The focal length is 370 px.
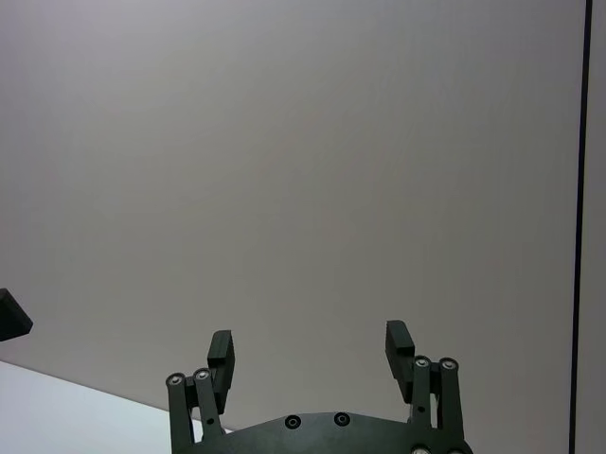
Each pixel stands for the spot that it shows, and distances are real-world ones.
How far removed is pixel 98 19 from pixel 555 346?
0.704m

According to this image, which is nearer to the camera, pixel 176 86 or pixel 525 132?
pixel 525 132

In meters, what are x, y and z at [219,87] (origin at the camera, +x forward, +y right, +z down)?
(0.485, -0.112, -0.183)

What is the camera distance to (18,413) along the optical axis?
0.581m

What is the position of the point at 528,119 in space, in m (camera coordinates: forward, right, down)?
(0.369, 0.224, -0.108)

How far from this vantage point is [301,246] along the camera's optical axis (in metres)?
0.477

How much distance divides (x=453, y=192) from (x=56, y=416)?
2.154 feet

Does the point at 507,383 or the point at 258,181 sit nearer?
the point at 507,383

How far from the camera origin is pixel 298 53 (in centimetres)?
44.2

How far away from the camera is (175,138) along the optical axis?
1.710 ft

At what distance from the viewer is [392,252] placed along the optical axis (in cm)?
43.2

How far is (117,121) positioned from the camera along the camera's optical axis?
55.0 centimetres

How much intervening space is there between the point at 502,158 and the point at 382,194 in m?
0.129

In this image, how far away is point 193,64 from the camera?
1.611 ft

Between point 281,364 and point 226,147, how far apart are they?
302 mm

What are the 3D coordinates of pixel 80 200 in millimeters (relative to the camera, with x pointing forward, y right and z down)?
(605, -368, -43)

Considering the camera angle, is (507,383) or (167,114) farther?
(167,114)

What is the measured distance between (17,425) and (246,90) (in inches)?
23.55

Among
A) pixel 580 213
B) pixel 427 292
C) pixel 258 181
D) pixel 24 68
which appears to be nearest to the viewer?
pixel 580 213

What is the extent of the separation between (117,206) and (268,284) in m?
0.278

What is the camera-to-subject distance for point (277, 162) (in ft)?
1.571

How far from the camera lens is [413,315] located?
42.8cm

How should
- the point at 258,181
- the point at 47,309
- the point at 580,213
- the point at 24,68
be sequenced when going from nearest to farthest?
the point at 580,213, the point at 258,181, the point at 24,68, the point at 47,309
